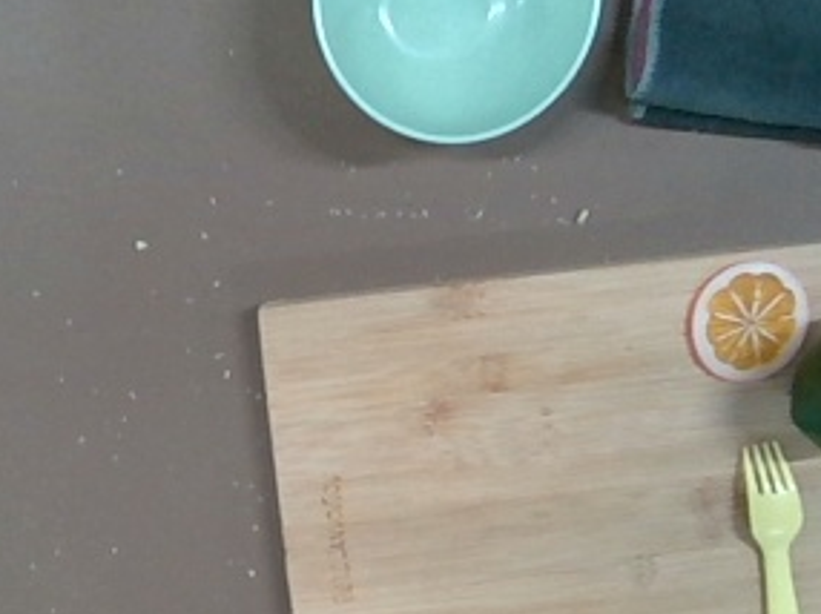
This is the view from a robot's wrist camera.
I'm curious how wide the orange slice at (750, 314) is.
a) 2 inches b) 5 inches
a) 2 inches
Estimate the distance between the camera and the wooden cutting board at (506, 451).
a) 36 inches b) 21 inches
b) 21 inches
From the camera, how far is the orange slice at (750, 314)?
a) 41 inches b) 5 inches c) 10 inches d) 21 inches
d) 21 inches
